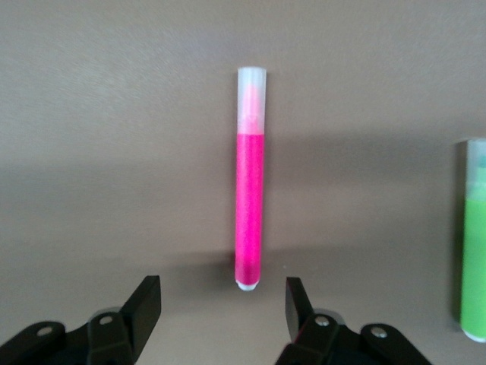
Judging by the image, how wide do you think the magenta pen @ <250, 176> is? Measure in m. about 0.015 metres
